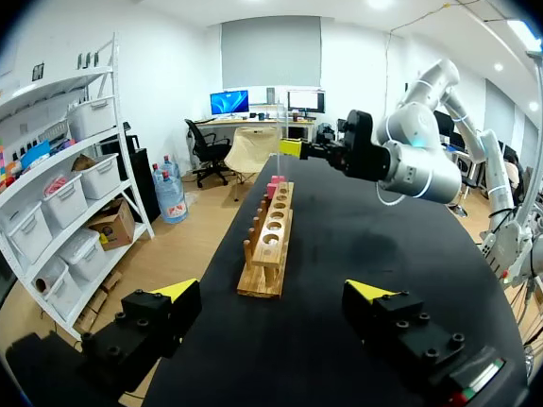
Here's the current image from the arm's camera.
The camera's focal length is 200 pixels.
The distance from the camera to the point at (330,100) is 2.677 m.
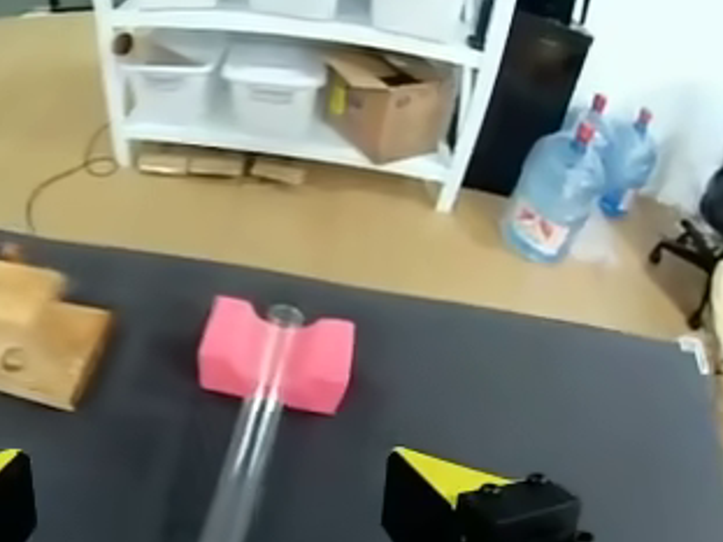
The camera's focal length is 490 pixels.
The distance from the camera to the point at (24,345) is 0.239 m.
